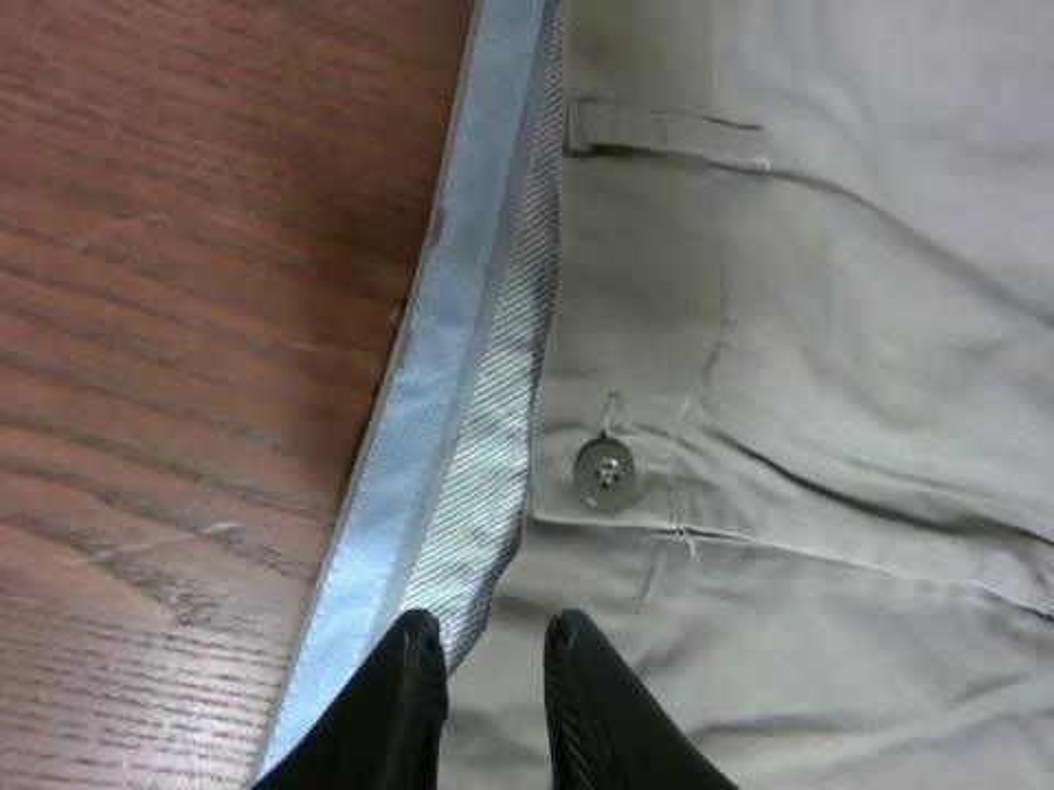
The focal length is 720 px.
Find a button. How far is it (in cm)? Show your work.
Pixel: (607, 475)
Edge pixels: (604, 437), (604, 510)
Size in pixels = 510 - 437 = 73 px
True size ≈ 1.8 cm
Depth = focal length * true size / size in pixels = 720 * 1.8 / 73 = 17.8 cm
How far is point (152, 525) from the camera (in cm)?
16.2
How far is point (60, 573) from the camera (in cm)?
15.9
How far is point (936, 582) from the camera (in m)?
0.200
